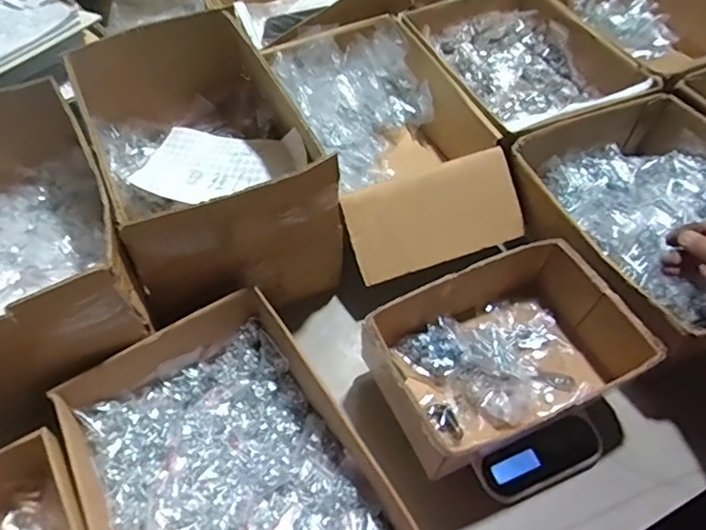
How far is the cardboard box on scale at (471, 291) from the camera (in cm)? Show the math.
Edge pixels: (388, 406), (612, 290)
Actual size ≈ 28.4 cm
Apparent size = √((612 − 388)² + (406 − 290)²) = 252 px
Focal length ≈ 540 px
Distance = focal length × actual size / apparent size = 540 × 28.4 / 252 = 60.9 cm
